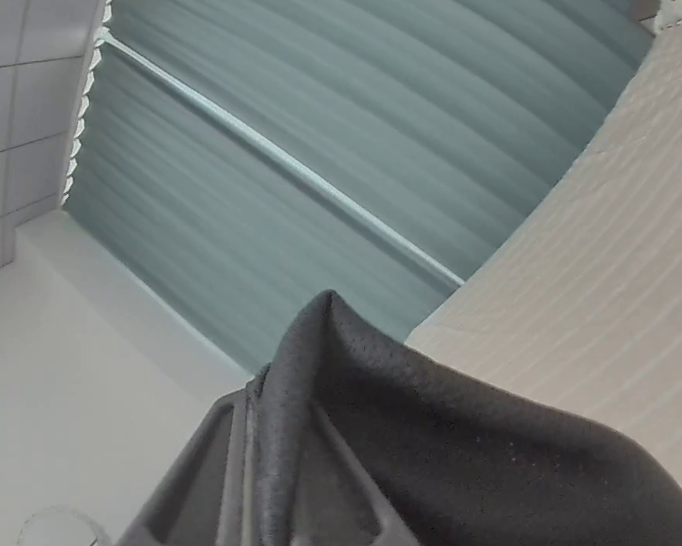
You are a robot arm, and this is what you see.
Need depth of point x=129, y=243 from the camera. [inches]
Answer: Depth: 106.7 inches.
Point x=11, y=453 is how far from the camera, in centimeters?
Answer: It's about 188.6 centimeters away.
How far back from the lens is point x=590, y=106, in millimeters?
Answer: Maybe 1519 millimeters.
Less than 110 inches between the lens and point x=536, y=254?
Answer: Yes
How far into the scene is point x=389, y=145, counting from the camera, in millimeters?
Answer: Approximately 1845 millimeters.
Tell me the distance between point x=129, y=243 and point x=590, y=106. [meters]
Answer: approx 2.956 meters
